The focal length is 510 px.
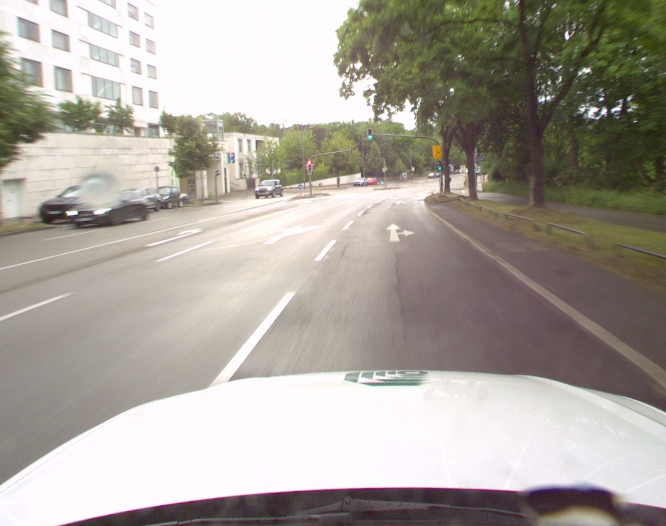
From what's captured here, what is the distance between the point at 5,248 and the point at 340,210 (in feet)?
46.4

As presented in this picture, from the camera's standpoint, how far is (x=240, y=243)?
13.4 m

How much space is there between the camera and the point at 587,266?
801 cm

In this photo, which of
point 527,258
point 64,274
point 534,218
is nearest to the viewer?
point 527,258

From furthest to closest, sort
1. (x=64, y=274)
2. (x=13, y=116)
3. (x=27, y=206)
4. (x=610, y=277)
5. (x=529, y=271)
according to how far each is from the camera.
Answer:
1. (x=27, y=206)
2. (x=13, y=116)
3. (x=64, y=274)
4. (x=529, y=271)
5. (x=610, y=277)

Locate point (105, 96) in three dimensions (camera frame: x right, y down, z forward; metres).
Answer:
(-22.72, -16.76, 52.03)

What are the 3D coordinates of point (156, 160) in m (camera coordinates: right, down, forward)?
(-16.57, -9.82, 49.51)

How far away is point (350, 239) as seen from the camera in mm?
13577

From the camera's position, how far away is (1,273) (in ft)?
35.3

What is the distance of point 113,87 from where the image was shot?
5186 cm

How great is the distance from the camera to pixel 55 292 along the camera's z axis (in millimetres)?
8194

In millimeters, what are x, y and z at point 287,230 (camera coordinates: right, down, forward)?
(-1376, -1077, 16486)

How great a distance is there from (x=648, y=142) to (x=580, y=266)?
21.9m

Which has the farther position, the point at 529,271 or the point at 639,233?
the point at 639,233

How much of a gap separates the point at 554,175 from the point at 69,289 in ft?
94.5

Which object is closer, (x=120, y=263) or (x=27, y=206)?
(x=120, y=263)

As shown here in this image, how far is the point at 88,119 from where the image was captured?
3916cm

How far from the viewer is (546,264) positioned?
845 cm

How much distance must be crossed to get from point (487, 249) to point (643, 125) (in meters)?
17.2

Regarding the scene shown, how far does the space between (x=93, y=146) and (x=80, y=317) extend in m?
36.8

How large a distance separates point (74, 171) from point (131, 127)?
997 centimetres

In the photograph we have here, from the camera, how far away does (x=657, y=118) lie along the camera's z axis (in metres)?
19.2

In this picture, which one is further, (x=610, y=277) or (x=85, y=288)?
(x=85, y=288)
